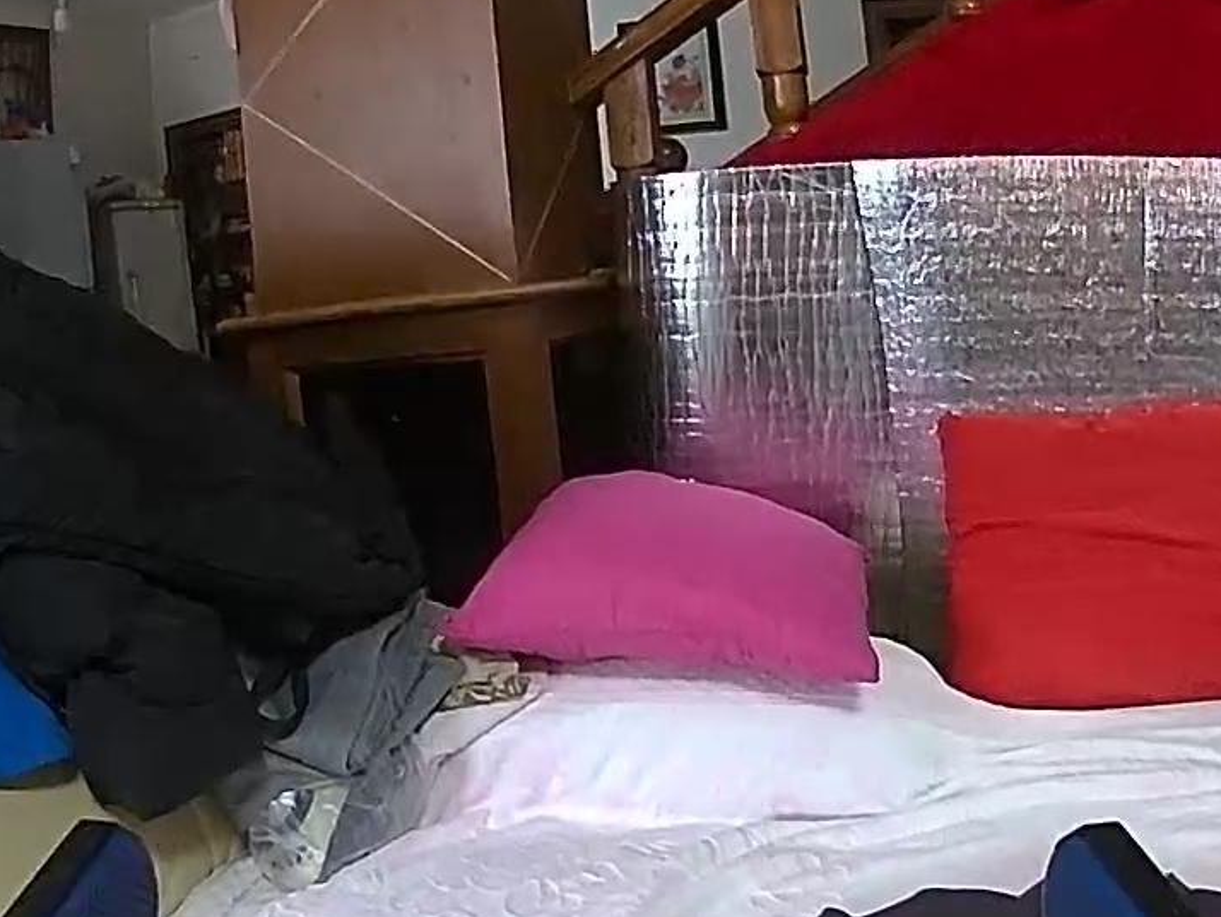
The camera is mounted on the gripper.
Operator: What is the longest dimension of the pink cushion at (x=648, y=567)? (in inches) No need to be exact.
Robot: 14 inches
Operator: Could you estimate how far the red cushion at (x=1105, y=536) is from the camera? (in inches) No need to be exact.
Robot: 43 inches
